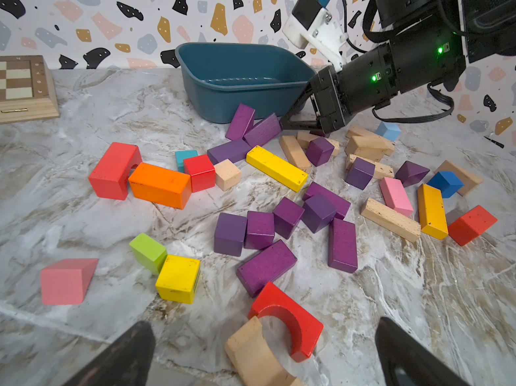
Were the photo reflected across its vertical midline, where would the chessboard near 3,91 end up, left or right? Right.
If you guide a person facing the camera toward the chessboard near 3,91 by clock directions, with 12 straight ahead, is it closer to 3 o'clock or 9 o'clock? 3 o'clock.
